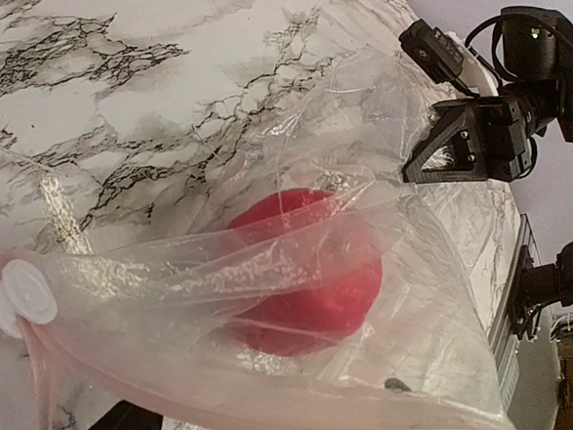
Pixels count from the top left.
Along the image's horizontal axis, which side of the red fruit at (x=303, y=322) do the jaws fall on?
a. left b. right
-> a.
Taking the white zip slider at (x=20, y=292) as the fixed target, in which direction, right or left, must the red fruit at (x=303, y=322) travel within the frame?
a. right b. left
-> b.
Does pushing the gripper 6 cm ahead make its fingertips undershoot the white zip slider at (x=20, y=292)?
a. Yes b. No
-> b.
